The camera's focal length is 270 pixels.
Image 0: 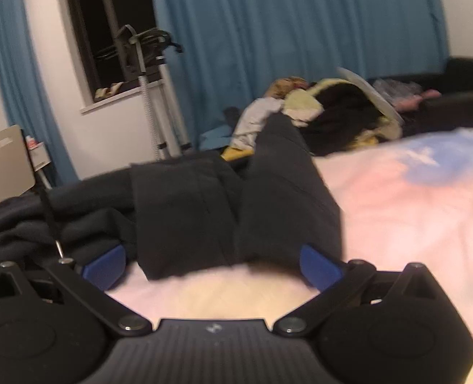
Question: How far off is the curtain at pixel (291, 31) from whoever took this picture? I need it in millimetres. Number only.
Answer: 1205

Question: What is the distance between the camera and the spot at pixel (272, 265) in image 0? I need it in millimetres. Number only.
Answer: 285

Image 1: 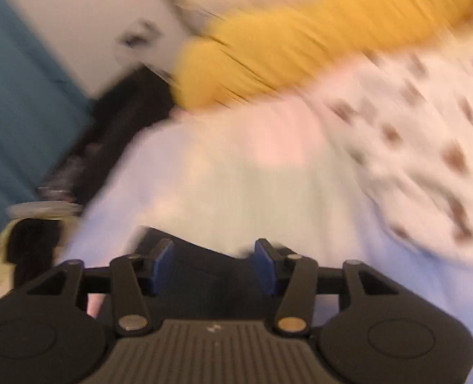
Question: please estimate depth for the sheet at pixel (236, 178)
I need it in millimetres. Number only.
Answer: 339

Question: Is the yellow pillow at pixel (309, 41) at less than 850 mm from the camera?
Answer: yes

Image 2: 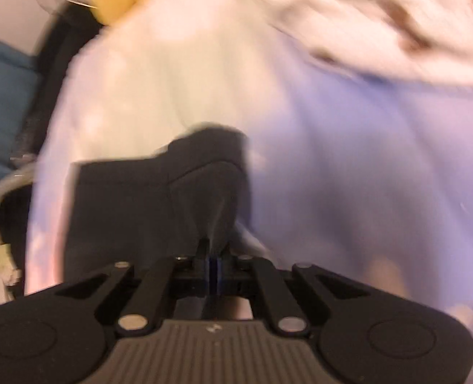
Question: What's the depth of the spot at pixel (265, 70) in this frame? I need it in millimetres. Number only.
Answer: 184

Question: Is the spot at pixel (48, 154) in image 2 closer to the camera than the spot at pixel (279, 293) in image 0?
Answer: no

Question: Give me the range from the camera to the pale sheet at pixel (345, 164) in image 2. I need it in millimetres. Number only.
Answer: 140

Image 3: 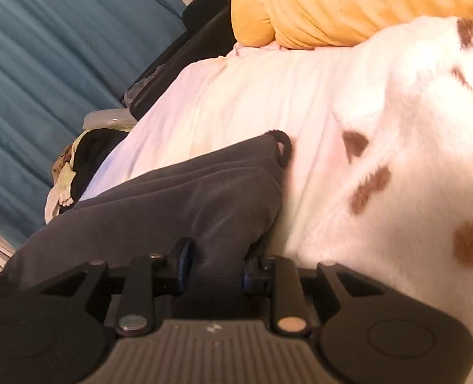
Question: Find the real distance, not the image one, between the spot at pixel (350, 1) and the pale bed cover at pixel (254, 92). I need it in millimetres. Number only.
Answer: 180

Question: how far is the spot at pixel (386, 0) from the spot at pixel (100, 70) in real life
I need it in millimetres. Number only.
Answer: 1459

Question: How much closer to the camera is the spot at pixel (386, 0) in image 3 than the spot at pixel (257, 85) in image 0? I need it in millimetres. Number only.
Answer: 1132

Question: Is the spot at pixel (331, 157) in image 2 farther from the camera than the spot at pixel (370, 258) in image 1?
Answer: no

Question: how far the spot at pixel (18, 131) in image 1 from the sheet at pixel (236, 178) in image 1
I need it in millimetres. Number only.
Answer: 1424

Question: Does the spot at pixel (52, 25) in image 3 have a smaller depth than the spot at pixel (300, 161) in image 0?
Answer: no

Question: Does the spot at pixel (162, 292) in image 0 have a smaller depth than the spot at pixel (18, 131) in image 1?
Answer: yes

